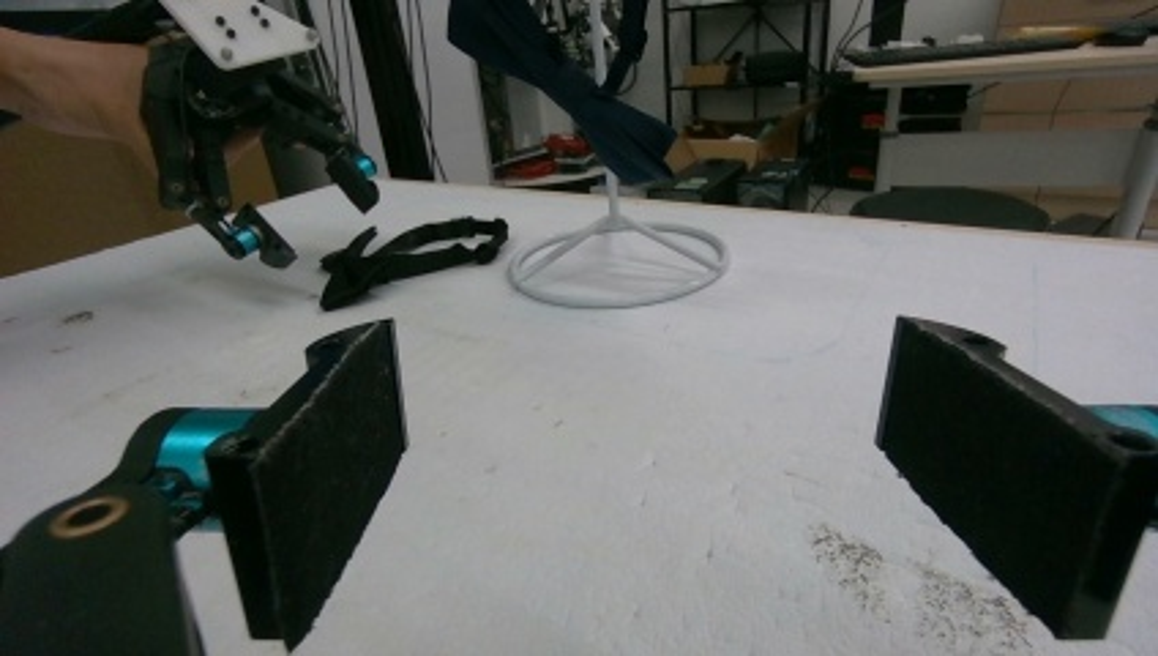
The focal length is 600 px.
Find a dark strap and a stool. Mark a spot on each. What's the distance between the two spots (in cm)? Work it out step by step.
Dark strap: pixel (356, 269), depth: about 36.7 cm
Stool: pixel (954, 206), depth: about 107.3 cm
Difference across the image: about 84.1 cm
Depth difference = 107.3 - 36.7 = 70.6 cm
Straight-line distance = sqrt(difference across the image^2 + depth difference^2) = sqrt(84.1^2 + 70.6^2) = 109.8 cm
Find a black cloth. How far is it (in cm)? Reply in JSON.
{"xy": [495, 31], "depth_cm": 24.6}
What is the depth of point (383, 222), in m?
0.522
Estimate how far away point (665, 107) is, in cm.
325.2
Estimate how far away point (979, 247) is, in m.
0.339
